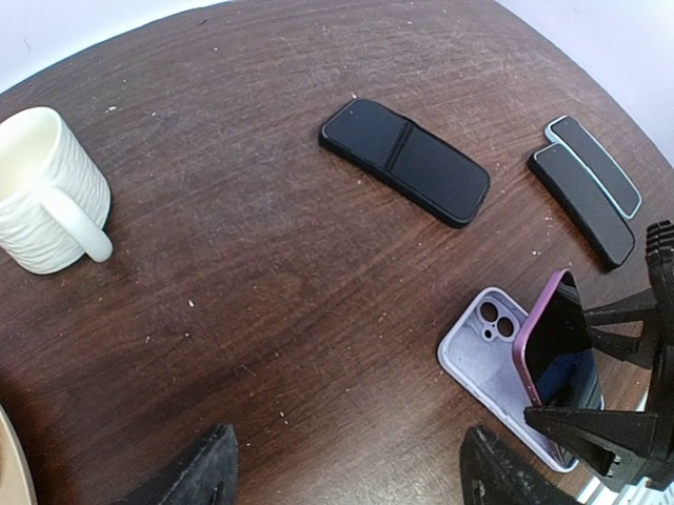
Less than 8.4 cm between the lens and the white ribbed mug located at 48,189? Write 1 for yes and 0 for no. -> 0
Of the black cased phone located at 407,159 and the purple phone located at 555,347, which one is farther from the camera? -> the black cased phone
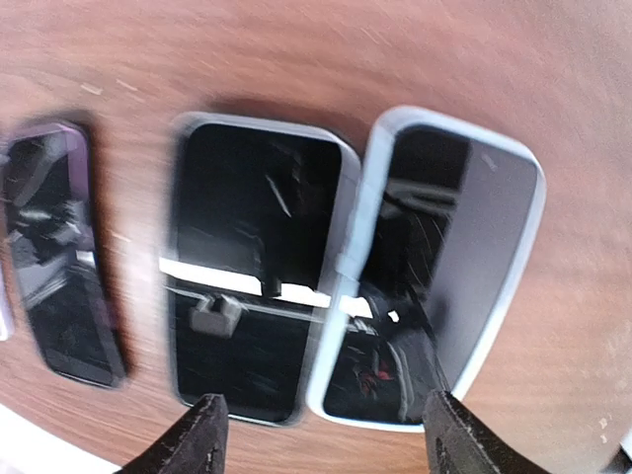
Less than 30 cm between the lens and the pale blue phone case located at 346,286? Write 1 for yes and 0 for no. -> 1
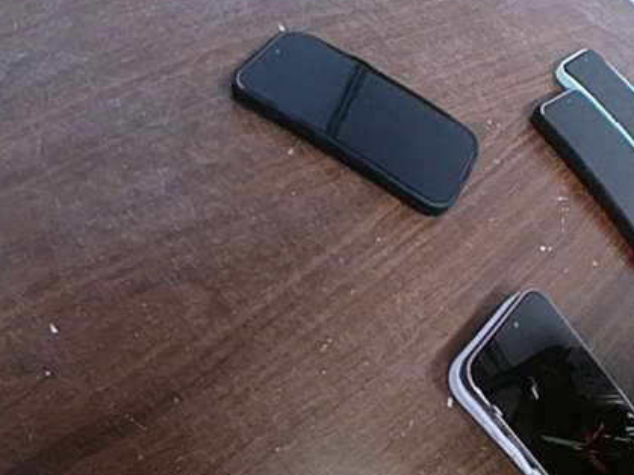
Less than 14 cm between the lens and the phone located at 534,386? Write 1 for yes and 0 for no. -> 0
